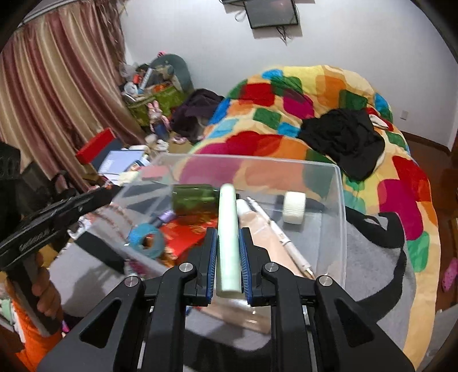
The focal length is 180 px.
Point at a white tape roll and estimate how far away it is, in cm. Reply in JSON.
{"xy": [294, 207], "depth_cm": 18.9}
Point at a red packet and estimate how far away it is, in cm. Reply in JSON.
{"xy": [189, 232], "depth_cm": 21.5}
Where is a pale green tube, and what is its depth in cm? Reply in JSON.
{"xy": [228, 229], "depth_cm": 12.7}
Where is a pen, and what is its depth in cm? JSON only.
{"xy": [283, 237], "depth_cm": 18.7}
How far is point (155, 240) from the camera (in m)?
0.174
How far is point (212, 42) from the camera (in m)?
1.226
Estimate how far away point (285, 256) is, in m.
0.171
